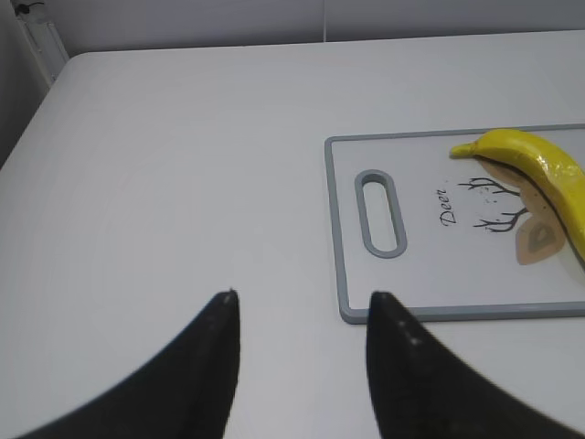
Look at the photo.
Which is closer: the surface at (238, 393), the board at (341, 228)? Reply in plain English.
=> the surface at (238, 393)
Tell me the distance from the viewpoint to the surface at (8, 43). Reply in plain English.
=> 630 millimetres.
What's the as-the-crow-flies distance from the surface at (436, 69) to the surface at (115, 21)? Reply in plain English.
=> Somewhere around 479 millimetres.
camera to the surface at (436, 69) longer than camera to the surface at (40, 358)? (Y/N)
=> Y
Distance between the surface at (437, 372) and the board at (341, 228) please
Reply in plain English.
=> Roughly 359 millimetres in a straight line.
